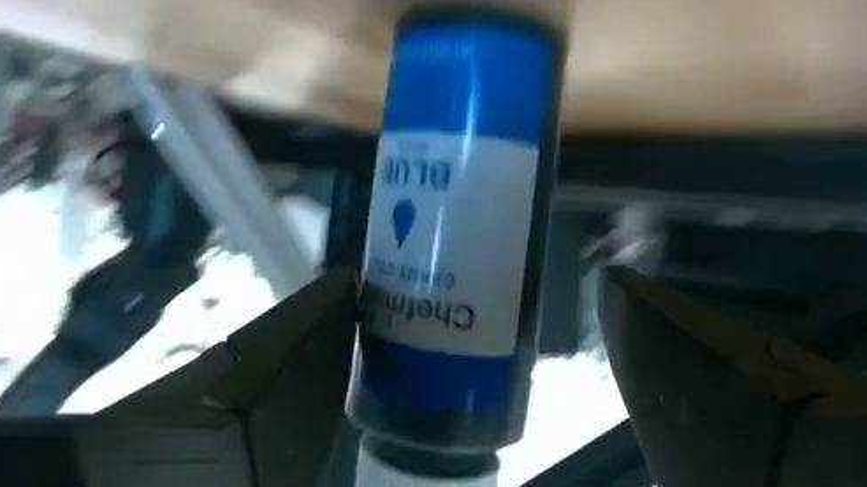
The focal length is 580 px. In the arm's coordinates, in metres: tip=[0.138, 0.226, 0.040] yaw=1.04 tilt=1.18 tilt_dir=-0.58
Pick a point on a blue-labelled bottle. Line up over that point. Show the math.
Blue-labelled bottle: at (465, 169)
Spot straight below the gripper: (526, 33)
Gap right in the picture ≈ -0.009 m
Gap up in the picture ≈ 0.011 m (measured in the arm's xy plane; from this camera angle, the point appears below the landing spot)
Picture right, in the arm's axes = (cos(yaw), sin(yaw)) = (cos(1.04), sin(1.04)) = (0.506, 0.862)
Picture up, in the arm's axes = (-sin(yaw), cos(yaw)) = (-0.862, 0.506)
Move = gap right × picture right + gap up × picture up = -0.009 × (0.506, 0.862) + 0.011 × (-0.862, 0.506) = (-0.014, -0.002) m
New position = tip + move = (0.138, 0.226) + (-0.014, -0.002) = (0.124, 0.224) m
Length of the move = √((-0.014)² + (-0.002)²) = 0.014 m
Already lined up (within 0.02 m)? 0.014 < 0.02, so yes
